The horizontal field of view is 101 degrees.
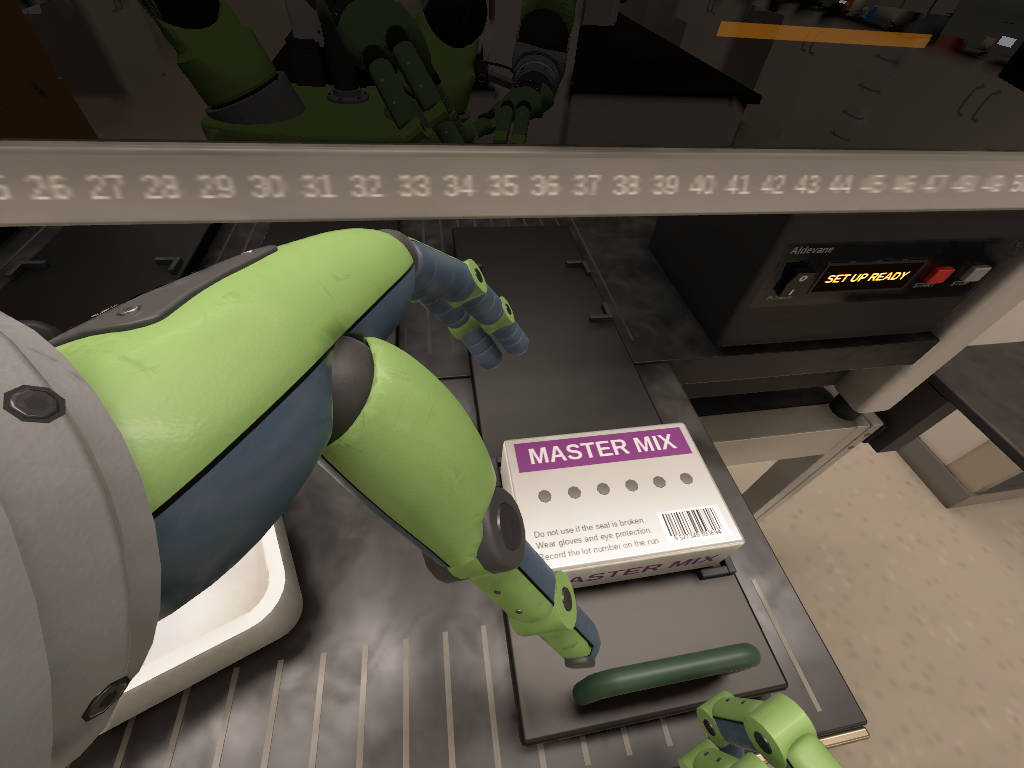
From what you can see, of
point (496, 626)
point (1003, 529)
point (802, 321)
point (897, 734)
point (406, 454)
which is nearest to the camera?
point (406, 454)

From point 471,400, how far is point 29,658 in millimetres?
330

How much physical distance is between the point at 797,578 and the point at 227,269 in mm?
1626

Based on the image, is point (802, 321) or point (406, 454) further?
point (802, 321)

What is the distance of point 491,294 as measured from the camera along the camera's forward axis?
190mm

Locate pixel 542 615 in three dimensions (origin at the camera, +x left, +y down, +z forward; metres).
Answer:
(-0.009, 0.068, 0.123)

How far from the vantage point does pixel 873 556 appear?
133.6cm

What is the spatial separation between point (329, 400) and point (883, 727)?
1.610 meters

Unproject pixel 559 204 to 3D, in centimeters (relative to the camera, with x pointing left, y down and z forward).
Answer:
(-2.8, -10.7, 25.1)

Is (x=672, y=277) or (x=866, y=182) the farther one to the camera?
(x=672, y=277)

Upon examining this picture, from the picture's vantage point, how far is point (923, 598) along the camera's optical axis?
4.137 ft

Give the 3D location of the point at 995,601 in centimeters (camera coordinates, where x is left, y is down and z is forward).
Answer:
(-145.8, 65.6, 127.0)

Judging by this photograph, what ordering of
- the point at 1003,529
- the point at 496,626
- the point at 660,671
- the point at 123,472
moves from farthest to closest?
1. the point at 1003,529
2. the point at 496,626
3. the point at 660,671
4. the point at 123,472

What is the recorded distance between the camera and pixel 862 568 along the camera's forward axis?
1.308 m

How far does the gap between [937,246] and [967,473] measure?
1.598 metres

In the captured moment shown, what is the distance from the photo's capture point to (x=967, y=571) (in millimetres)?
1325

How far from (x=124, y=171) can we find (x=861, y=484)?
199.7 centimetres

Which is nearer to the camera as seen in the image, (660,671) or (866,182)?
(660,671)

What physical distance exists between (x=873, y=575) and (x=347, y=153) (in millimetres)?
1759

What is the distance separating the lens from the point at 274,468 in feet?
0.197

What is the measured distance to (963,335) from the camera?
18.22 inches

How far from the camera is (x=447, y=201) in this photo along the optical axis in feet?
0.787

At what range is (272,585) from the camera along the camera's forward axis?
212mm
